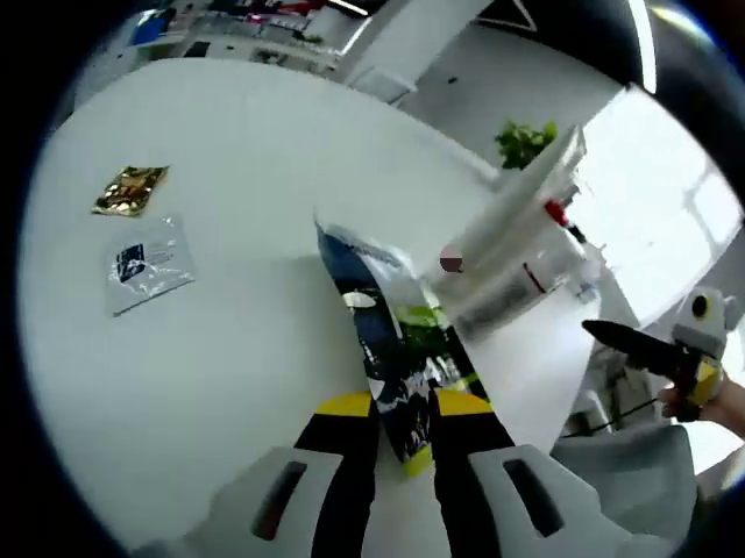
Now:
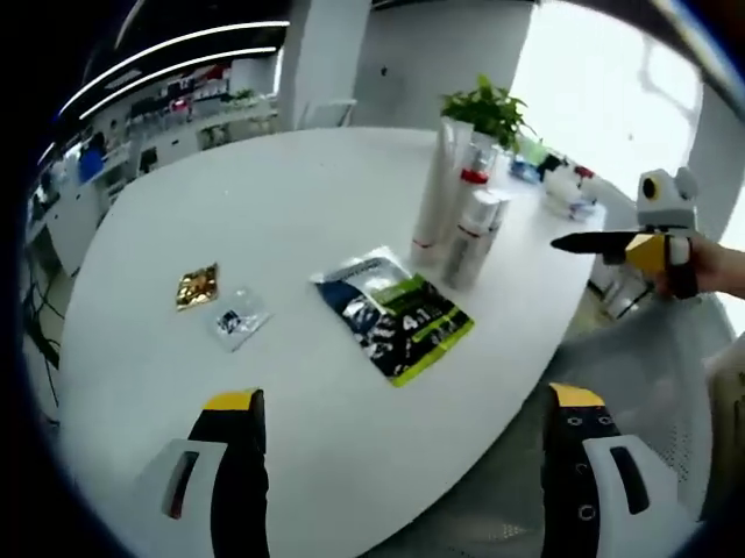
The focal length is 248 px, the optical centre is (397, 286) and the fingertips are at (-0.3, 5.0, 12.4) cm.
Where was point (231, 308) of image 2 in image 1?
[144, 240]
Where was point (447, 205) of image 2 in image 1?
[505, 236]
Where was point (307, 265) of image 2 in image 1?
[283, 224]
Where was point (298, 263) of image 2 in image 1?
[270, 218]
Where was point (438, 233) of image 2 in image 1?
[477, 261]
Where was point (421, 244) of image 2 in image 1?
[456, 267]
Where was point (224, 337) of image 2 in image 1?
[112, 287]
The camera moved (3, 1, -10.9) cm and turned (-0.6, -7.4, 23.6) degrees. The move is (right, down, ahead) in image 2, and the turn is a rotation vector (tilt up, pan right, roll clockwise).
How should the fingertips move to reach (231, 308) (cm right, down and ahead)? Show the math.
Match in image 1: (144, 240)
Lens distortion: too large to triangulate
Depth ~ 22.5 cm
Right of the camera ~ -18.1 cm
Down from the camera ~ 2.4 cm
From the fingertips = (right, down, depth) - fingertips = (-18.1, 2.4, 22.5) - (-0.3, 5.0, 12.4) = (-17.8, -2.6, 10.1) cm
If I closed now, would that point be between the fingertips? no
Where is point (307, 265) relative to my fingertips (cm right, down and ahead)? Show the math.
Match in image 1: (283, 224)
Lens distortion: small
Without the rotation = (283, 224) rotated by (0.6, 7.4, -23.6) degrees = (304, 267)
Shift in x = 304 - 307 = -3 px, too small to triangulate
Depth ~ 29.2 cm
Right of the camera ~ -11.0 cm
Down from the camera ~ -2.5 cm
From the fingertips = (right, down, depth) - fingertips = (-11.0, -2.5, 29.2) - (-0.3, 5.0, 12.4) = (-10.7, -7.5, 16.8) cm
If I closed now, would that point be between the fingertips? no
